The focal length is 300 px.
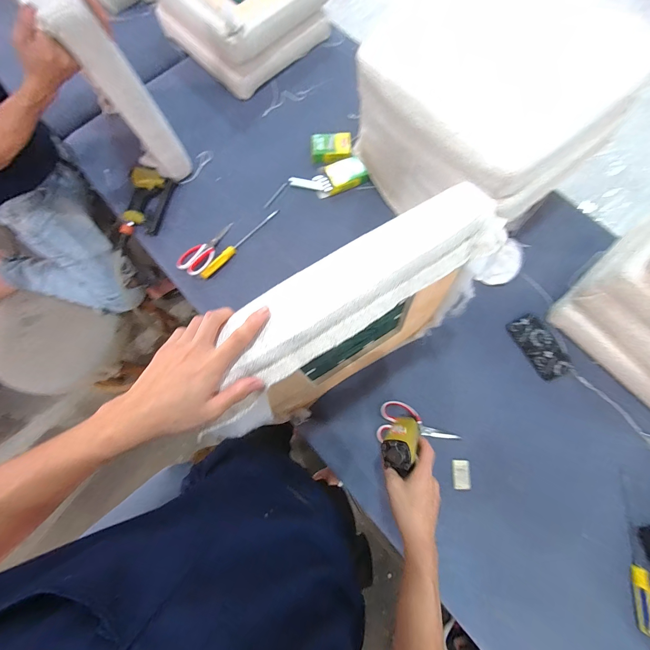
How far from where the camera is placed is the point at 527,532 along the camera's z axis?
0.696m

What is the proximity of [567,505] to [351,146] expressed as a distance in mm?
1117

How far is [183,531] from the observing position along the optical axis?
0.270 m

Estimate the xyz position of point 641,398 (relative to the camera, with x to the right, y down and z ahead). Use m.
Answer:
(0.768, 0.179, 0.726)

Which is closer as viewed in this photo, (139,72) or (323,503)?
(323,503)

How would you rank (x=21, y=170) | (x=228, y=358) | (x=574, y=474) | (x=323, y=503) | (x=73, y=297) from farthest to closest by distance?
(x=73, y=297), (x=21, y=170), (x=574, y=474), (x=323, y=503), (x=228, y=358)

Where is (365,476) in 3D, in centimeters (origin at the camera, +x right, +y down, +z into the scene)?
(9.5, 35.4, 70.1)

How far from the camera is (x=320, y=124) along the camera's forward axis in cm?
99.6

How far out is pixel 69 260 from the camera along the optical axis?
896 mm

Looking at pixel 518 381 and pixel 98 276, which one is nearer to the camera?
pixel 518 381

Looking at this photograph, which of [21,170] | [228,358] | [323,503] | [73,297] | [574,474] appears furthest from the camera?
[73,297]

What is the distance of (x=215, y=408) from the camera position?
1.073 ft

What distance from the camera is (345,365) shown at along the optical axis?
67.3 cm

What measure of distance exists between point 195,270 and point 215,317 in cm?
53.9

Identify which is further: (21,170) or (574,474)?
(21,170)

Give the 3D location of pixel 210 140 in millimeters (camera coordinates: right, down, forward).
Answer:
(-378, -608, 985)

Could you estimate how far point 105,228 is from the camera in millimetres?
1178

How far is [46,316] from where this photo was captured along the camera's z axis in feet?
3.432

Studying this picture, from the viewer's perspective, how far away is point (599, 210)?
3.403 feet

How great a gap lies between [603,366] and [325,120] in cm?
107.9

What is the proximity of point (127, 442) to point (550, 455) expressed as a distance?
0.885 m

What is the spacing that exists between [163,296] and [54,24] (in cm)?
124.5

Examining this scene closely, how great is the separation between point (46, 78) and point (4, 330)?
0.890m
